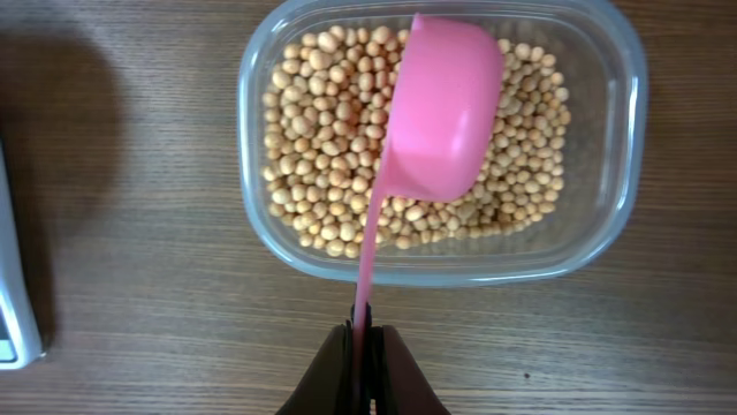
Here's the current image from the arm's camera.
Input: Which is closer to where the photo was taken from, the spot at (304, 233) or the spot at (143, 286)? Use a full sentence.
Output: In the comparison between the spot at (304, 233) and the spot at (143, 286), the closer to the camera is the spot at (304, 233).
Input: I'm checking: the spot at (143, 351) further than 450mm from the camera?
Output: nope
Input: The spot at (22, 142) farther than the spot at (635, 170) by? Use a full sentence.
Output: The spot at (22, 142) sits deeper in the scene than the spot at (635, 170), by 75mm.
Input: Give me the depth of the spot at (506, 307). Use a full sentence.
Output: The depth of the spot at (506, 307) is 234mm.
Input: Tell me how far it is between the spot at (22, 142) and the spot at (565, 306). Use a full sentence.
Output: The spot at (22, 142) and the spot at (565, 306) sit about 348mm from each other.
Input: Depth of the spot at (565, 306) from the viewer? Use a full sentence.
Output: Measured from the camera, the spot at (565, 306) is 234mm away.
